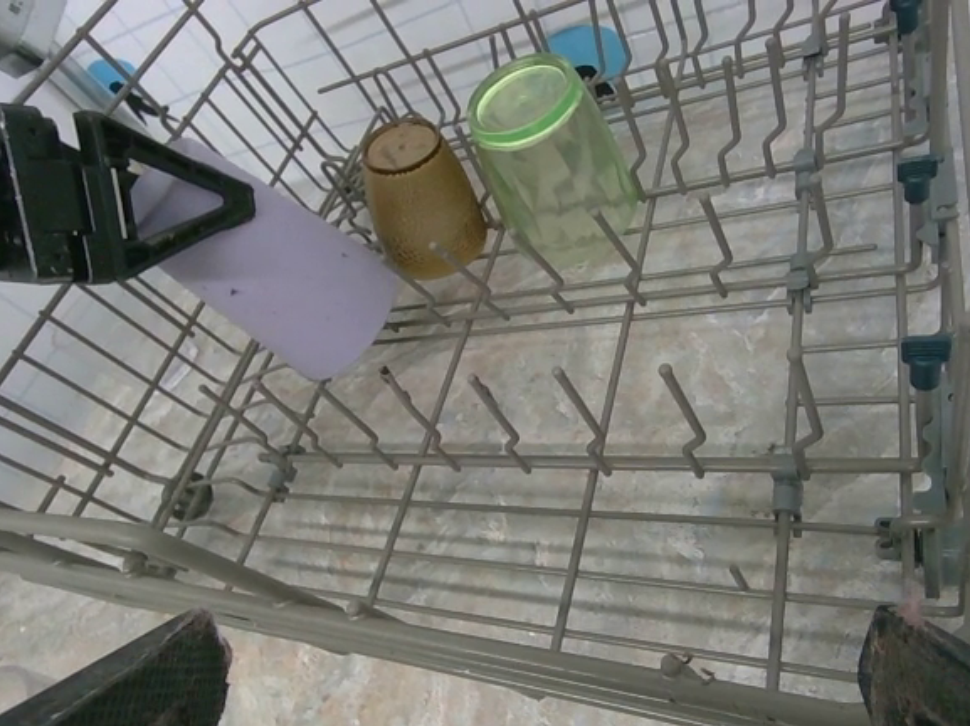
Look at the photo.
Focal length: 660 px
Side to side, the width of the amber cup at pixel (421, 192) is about 6.3 cm.
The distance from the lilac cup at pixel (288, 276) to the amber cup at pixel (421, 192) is 9.8 cm.
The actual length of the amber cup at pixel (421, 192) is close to 9.8 cm.
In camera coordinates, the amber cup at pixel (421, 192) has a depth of 38.8 cm.
